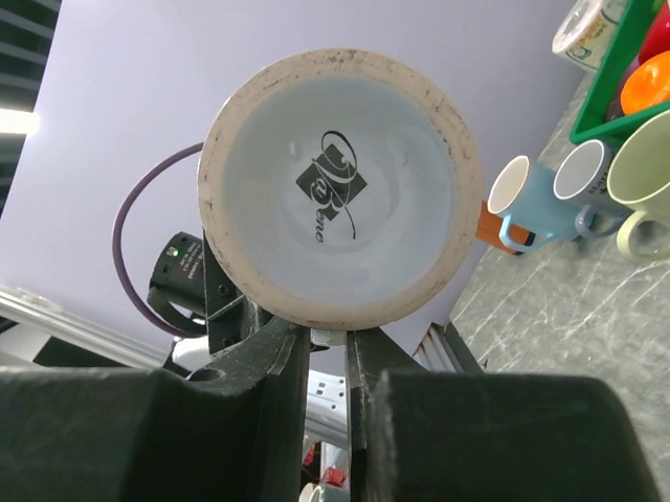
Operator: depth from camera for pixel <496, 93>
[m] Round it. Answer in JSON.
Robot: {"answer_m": 0.73}
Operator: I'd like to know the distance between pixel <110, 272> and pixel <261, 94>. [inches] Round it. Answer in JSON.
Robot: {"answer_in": 33}
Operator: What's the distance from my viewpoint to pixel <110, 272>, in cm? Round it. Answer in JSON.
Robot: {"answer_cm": 80}
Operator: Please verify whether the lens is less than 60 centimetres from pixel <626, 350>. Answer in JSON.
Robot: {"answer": true}
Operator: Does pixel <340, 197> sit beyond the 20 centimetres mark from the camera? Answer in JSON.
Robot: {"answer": false}
